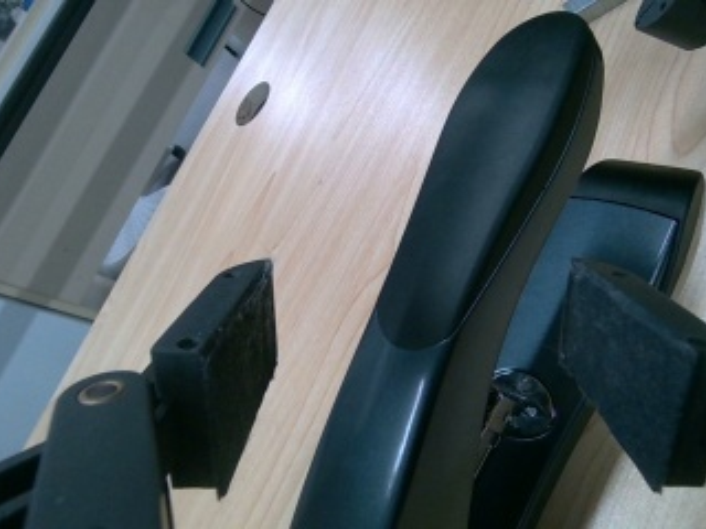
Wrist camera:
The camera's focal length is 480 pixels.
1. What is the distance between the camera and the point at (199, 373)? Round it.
7 cm
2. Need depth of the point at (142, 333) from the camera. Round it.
43 cm
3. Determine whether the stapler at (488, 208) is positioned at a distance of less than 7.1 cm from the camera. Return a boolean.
false
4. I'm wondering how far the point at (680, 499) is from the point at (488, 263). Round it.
10 cm
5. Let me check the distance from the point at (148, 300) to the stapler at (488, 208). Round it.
40 cm
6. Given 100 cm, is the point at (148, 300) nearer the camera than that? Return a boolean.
true
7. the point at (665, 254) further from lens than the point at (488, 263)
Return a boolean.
true
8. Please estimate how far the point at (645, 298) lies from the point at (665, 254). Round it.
10 cm
